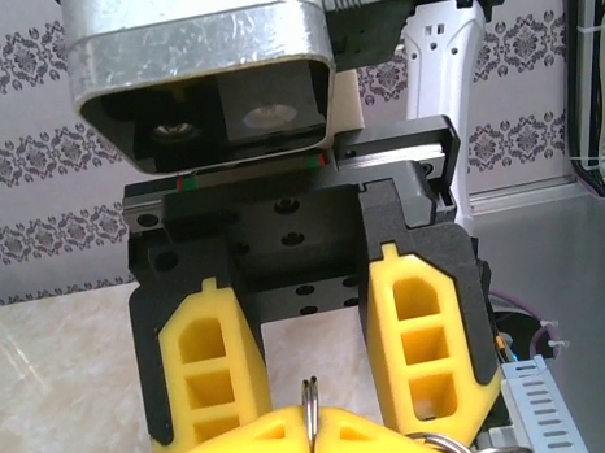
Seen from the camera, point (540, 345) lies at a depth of 48.9 centimeters.
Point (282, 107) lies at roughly 10.1 centimeters from the camera.
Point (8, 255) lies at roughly 88.0 centimeters from the camera.
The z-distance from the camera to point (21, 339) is 73.5 centimeters.
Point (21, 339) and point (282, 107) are 77.6 centimeters apart.
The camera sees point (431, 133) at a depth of 14.9 centimeters.
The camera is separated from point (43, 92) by 73.3 centimeters.
